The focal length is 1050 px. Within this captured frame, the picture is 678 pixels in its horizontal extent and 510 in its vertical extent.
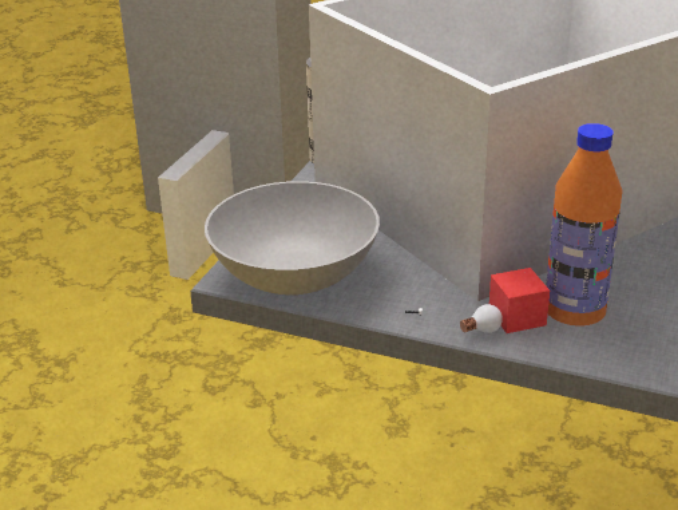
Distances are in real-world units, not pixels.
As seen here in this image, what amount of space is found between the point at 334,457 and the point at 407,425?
185 mm

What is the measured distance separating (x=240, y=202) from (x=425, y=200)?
0.653ft

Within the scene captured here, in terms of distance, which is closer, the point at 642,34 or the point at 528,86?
the point at 528,86

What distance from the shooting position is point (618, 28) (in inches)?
51.03

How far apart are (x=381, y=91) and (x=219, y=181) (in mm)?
1851

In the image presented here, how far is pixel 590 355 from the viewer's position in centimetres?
96.3

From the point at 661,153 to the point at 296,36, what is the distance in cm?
180.2

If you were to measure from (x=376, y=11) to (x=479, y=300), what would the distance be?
14.15 inches

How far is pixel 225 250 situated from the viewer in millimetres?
1077

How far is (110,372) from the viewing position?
2.48 meters

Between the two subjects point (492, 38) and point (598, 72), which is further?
point (492, 38)

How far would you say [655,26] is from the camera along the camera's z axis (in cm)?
124.5

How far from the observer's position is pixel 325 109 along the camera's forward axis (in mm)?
1177

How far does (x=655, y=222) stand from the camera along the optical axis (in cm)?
115.2

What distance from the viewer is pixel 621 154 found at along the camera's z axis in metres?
1.06

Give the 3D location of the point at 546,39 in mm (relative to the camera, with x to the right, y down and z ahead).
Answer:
(265, -276, 1349)

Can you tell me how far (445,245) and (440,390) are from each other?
1.39m

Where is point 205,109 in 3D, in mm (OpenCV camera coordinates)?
(-365, -397, 2868)

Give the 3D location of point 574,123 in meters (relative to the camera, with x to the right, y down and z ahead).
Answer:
(0.224, -0.125, 1.003)

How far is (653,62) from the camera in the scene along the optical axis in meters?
1.03
